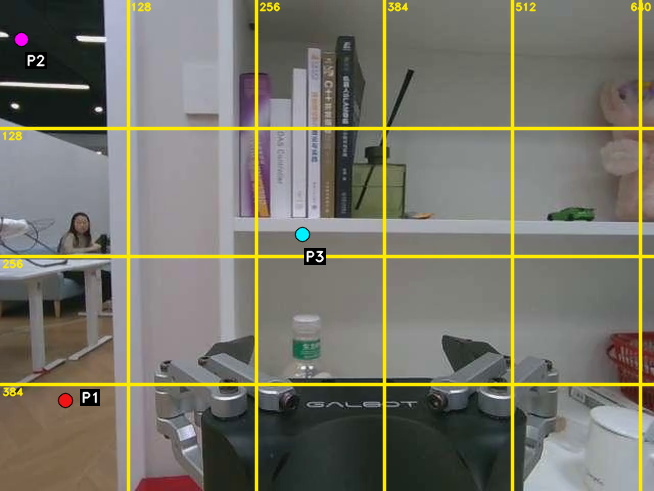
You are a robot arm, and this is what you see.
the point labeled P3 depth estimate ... 0.76m
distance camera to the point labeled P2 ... 4.77m
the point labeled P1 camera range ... 2.38m
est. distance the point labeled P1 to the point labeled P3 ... 2.39m
